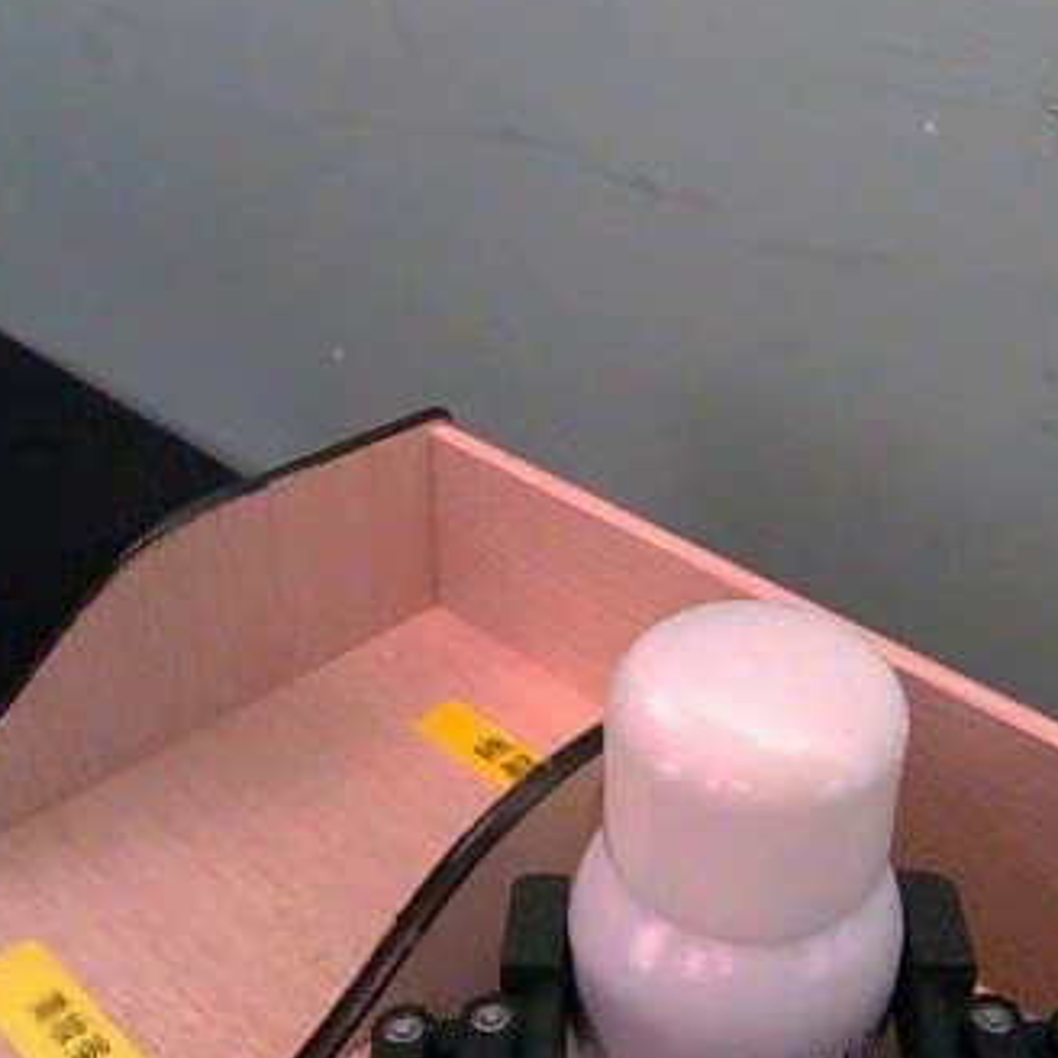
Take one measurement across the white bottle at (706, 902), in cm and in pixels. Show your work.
True size ≈ 3.8 cm
Endpoints: (572, 898), (898, 908)
Size in the image = √((898 - 572)² + (908 - 898)²) = 326 px
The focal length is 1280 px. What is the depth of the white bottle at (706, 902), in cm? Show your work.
Depth = focal length × true size / size in the image = 1280 × 3.8 / 326 = 14.9 cm
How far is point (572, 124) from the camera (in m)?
0.37
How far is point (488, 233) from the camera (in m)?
0.41
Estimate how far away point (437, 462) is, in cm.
31.9
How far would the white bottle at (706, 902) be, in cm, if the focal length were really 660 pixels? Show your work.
Depth = focal length × true size / size in the image = 660 × 3.8 / 326 = 7.7 cm
